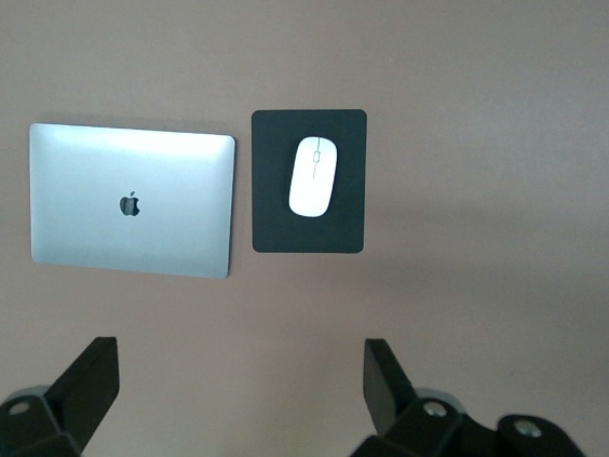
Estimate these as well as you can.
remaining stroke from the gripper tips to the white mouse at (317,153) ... 0.426 m
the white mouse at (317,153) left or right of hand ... right
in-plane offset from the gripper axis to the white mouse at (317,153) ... right by 0.080 m; up by 0.092 m
